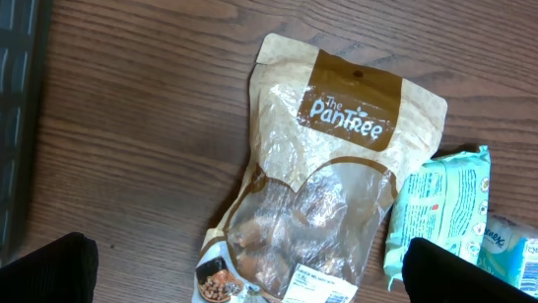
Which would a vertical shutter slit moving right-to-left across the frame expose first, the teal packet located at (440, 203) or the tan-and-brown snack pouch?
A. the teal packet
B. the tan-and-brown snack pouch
A
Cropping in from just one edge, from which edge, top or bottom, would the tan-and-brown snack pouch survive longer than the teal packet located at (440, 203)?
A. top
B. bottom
B
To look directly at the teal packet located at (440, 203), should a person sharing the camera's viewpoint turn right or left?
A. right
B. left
A
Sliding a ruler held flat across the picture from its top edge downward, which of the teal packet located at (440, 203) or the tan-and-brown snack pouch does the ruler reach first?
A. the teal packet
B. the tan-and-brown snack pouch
B
